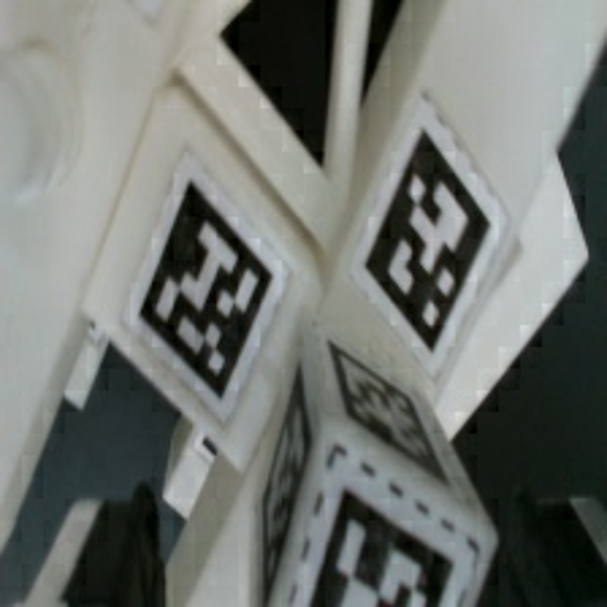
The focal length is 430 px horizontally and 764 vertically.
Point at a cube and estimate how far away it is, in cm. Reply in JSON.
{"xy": [364, 499], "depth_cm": 6.9}
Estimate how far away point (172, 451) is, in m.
0.177
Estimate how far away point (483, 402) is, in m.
0.213
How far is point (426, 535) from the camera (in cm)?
7.1
